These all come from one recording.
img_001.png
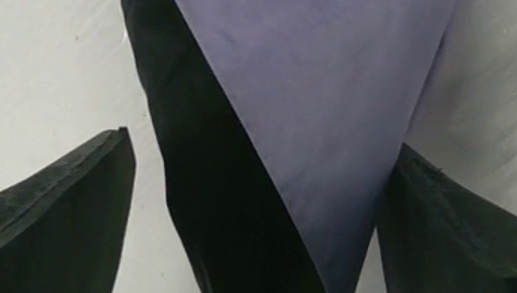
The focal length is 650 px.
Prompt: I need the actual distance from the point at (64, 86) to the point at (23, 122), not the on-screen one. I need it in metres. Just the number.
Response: 0.020

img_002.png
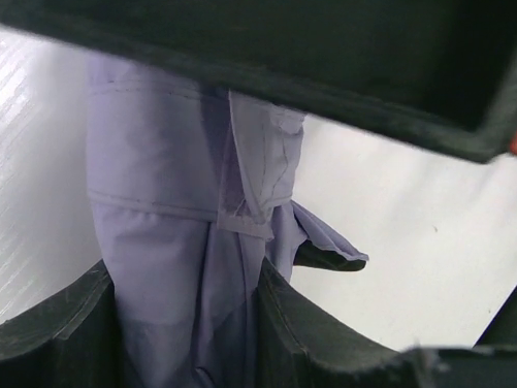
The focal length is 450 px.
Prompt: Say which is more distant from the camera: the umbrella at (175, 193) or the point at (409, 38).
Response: umbrella at (175, 193)

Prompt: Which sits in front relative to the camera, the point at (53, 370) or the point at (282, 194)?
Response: point at (53, 370)

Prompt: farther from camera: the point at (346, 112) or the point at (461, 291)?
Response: point at (461, 291)

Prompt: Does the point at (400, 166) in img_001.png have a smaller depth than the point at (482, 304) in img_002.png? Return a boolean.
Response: True

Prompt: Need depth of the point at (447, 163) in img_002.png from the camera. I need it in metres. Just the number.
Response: 0.223

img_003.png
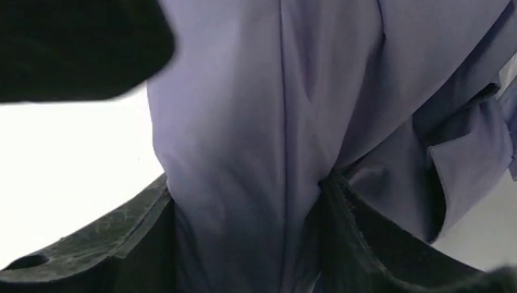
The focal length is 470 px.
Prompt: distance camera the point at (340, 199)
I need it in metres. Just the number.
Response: 0.112

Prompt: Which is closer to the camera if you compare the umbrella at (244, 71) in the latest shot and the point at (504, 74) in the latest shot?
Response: umbrella at (244, 71) in the latest shot

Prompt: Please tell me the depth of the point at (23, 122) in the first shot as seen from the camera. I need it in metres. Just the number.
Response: 0.213

